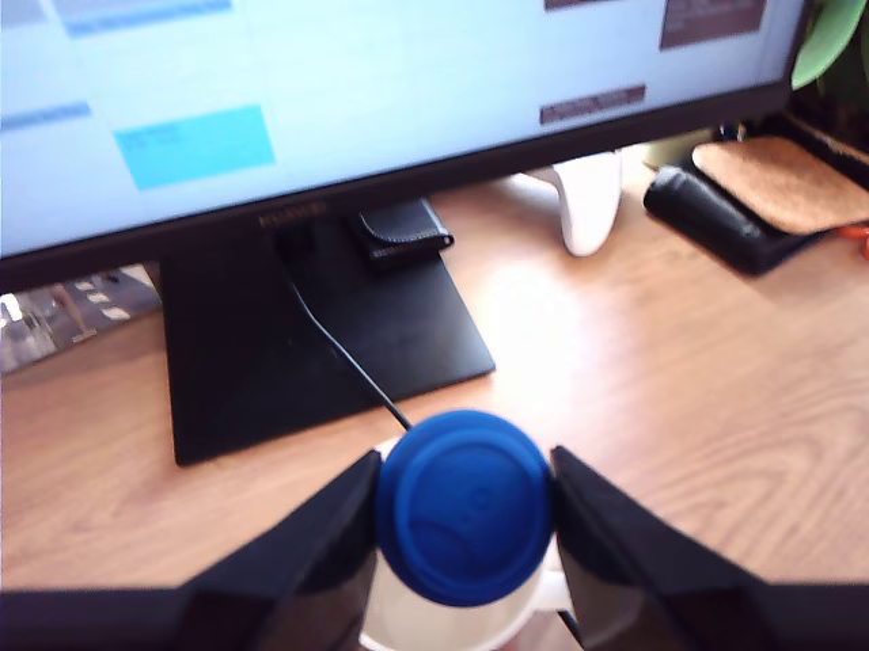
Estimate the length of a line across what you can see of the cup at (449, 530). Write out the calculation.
Physical size ≈ 3.2 cm
Edge pixels: (378, 530), (551, 530)
Apparent size = 551 - 378 = 173 px
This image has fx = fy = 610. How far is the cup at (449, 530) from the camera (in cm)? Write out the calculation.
Distance = focal length · physical size / apparent size = 610 · 3.2 / 173 = 11.3 cm
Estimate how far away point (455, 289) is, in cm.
40.9
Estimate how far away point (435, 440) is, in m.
0.11
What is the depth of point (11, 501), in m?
0.33
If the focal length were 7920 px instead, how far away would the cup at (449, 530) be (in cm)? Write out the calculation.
Distance = focal length · physical size / apparent size = 7920 · 3.2 / 173 = 146.5 cm
